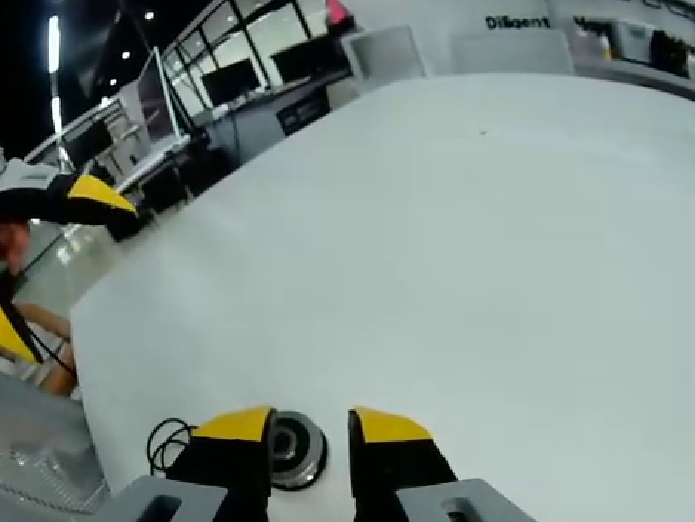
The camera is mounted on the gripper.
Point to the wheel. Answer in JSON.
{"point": [295, 448]}
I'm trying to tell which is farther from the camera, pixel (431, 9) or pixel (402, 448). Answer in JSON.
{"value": "pixel (431, 9)"}
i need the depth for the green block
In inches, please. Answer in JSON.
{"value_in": null}
